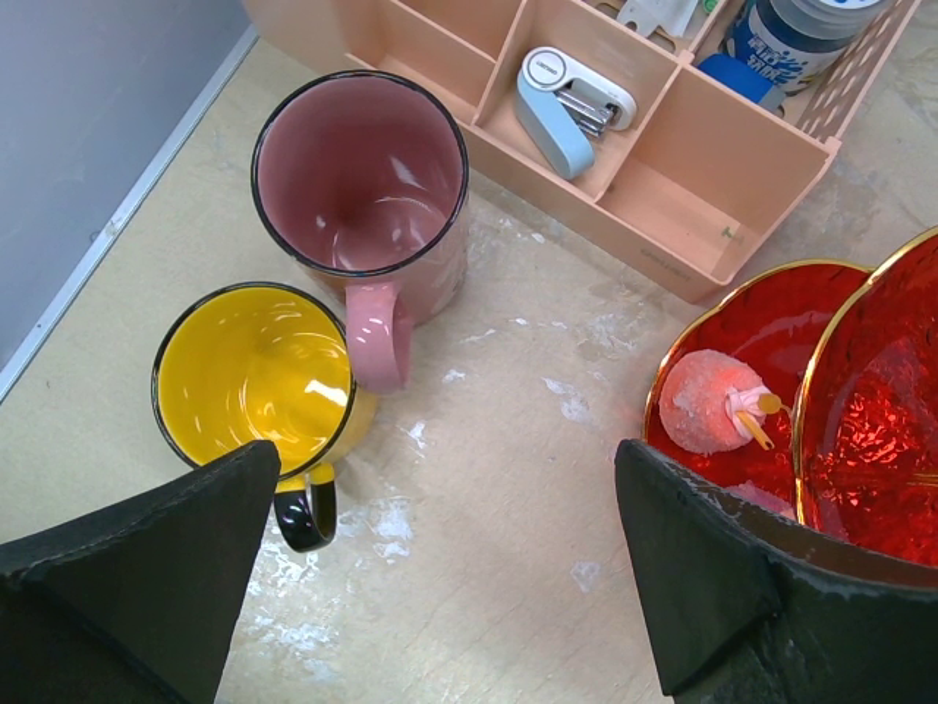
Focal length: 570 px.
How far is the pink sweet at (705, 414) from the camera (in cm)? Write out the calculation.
Actual size ≈ 5.4 cm
Endpoints: (697, 451), (720, 353)
Size in pixels = √((720 − 697)² + (451 − 353)²) = 101 px
Distance from the camera = focal length × actual size ÷ size in pixels = 570 × 5.4 ÷ 101 = 30.5 cm
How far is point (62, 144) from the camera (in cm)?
33.4
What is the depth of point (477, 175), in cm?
35.2
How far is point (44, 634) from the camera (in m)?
0.07
